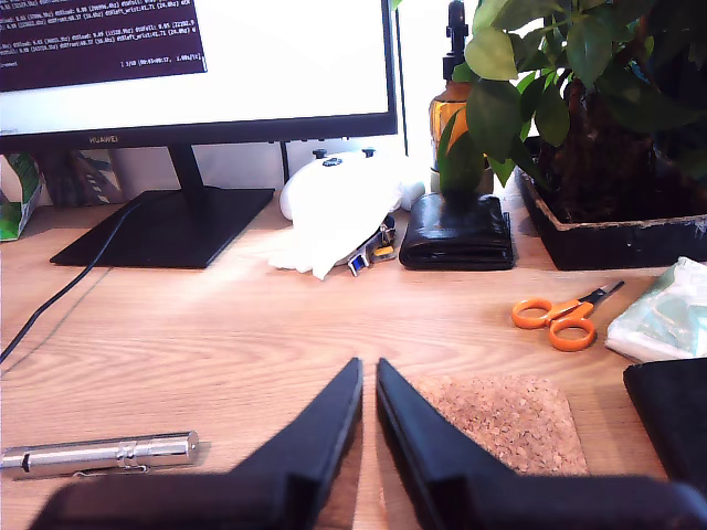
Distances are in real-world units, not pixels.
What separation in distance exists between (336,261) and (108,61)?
26.0 cm

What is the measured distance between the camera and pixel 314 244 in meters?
0.451

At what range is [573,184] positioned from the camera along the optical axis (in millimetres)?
431

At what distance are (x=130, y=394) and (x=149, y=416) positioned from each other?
3.0 centimetres

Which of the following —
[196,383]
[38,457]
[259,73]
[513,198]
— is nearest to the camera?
[38,457]

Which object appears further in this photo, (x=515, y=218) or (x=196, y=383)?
(x=515, y=218)

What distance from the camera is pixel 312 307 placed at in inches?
15.72

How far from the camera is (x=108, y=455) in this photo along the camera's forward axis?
0.274 metres

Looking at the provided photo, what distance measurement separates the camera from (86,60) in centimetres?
43.8

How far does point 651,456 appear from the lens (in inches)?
9.86

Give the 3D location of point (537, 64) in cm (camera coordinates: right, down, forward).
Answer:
(12.1, -13.7, 34.5)

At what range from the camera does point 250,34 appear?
15.55 inches

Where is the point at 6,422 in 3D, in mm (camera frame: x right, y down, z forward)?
(-231, 103, 328)

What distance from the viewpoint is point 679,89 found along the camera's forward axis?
359 mm

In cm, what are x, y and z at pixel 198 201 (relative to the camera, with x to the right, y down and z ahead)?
(-19.5, -7.7, 60.6)

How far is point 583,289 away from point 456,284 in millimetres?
93

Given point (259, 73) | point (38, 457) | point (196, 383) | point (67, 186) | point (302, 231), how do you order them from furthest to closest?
point (67, 186) > point (302, 231) > point (259, 73) > point (196, 383) > point (38, 457)

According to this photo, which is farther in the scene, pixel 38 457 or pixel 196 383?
pixel 196 383

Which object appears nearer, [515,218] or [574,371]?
[574,371]

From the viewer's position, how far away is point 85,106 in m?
0.460

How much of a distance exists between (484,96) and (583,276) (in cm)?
15.8

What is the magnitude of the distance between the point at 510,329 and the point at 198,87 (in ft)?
1.043

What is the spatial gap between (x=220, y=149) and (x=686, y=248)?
0.502 m
